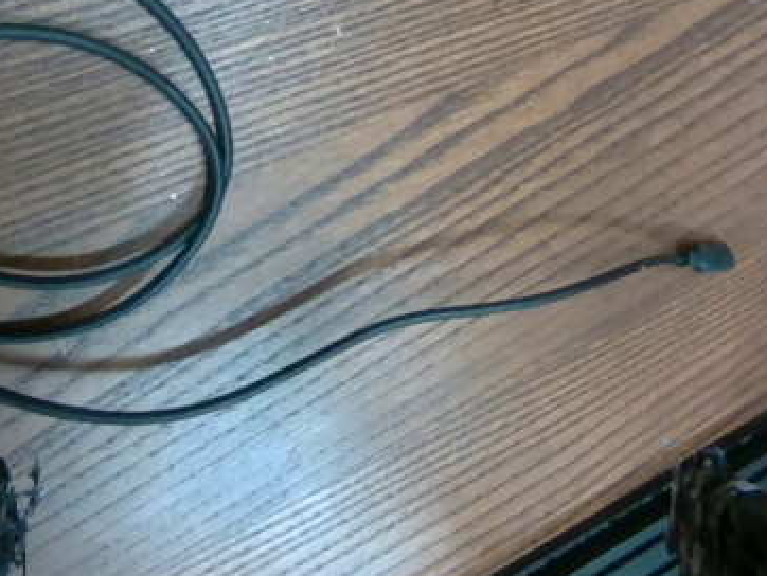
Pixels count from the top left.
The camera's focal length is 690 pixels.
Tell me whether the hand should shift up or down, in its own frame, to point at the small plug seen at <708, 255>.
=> Shift down.
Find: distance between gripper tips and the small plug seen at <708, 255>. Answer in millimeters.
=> 235 millimeters away.
